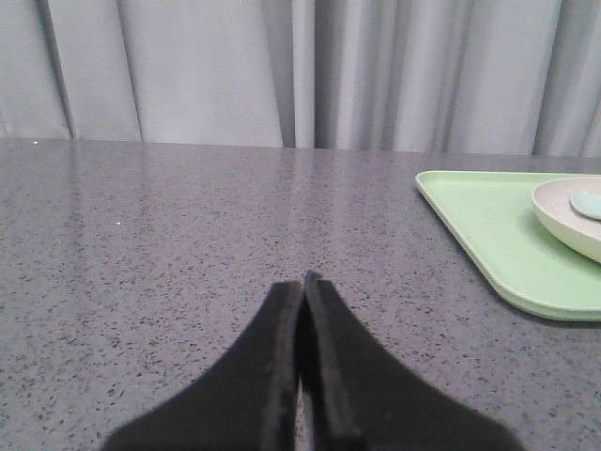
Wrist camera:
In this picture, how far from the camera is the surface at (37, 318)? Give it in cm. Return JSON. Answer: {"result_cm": 26.4}
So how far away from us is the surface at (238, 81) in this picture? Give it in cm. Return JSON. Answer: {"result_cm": 61.3}
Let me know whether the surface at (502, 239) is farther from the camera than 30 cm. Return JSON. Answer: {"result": true}
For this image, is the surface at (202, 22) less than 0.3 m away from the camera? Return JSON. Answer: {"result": false}
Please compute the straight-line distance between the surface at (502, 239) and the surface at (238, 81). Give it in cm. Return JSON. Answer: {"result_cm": 39.3}
